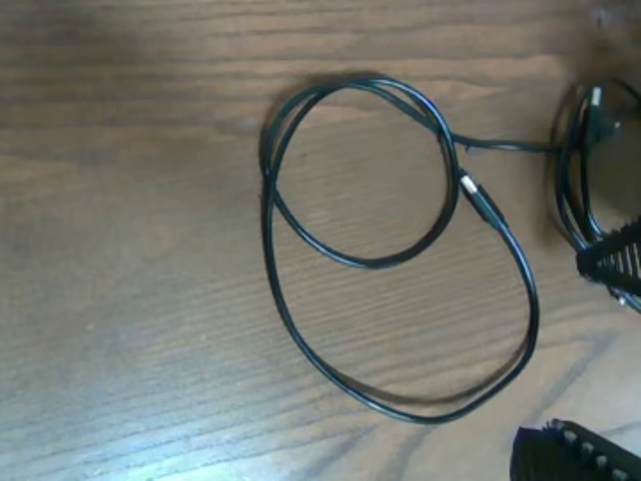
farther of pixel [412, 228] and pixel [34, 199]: pixel [412, 228]
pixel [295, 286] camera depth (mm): 332
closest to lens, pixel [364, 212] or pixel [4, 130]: pixel [4, 130]
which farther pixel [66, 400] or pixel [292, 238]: pixel [292, 238]
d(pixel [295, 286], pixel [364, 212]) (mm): 64
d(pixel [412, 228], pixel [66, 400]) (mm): 224
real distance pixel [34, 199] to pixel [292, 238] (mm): 142
